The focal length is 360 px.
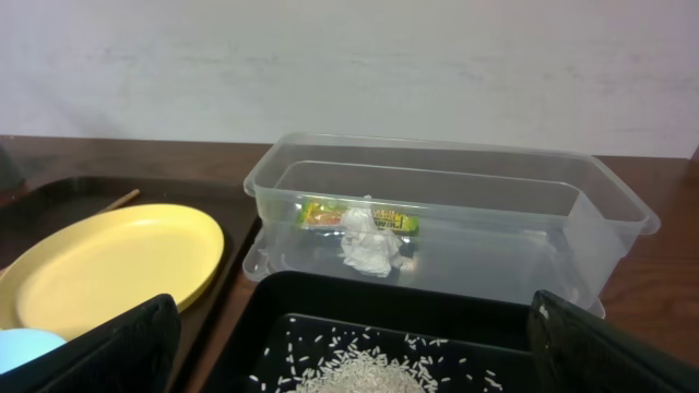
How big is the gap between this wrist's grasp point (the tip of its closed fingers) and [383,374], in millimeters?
183

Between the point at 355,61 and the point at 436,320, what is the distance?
0.40 metres

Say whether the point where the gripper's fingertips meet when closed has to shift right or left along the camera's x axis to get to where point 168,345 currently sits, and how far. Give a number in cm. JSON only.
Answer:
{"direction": "left", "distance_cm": 4.6}

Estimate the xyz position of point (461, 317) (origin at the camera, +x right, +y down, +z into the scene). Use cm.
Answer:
(8.6, 9.2, 26.5)

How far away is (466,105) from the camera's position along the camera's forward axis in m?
0.56

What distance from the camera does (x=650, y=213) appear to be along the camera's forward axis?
251mm

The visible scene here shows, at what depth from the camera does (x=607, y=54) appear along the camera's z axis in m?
0.51

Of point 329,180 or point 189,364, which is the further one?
point 329,180

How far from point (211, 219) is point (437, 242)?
0.24 meters

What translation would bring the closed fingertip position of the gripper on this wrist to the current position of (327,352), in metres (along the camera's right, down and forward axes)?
(-0.014, 0.083, 0.171)

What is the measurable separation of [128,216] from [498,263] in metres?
0.40

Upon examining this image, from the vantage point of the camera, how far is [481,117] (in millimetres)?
566

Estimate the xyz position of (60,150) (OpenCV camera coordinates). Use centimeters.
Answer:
(-47.7, -7.5, 58.5)

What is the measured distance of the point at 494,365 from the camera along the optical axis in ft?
0.84

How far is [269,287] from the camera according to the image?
28.0 centimetres

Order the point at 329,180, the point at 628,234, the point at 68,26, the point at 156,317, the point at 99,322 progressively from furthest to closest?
1. the point at 68,26
2. the point at 329,180
3. the point at 99,322
4. the point at 628,234
5. the point at 156,317

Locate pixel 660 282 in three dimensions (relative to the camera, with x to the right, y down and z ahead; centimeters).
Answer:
(30.3, 8.4, 33.8)

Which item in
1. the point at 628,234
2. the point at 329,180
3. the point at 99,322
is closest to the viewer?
the point at 628,234

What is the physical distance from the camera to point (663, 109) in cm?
54.3

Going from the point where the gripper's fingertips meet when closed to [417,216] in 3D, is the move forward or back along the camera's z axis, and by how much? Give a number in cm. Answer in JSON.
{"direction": "forward", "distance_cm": 18.0}

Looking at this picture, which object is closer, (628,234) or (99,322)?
(628,234)

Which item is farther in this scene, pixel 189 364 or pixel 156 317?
pixel 189 364

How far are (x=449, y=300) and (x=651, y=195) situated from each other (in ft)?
1.36

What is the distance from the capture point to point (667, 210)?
1.475ft

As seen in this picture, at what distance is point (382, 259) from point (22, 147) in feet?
2.17

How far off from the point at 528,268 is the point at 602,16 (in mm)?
387

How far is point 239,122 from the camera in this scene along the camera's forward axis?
1.967 ft
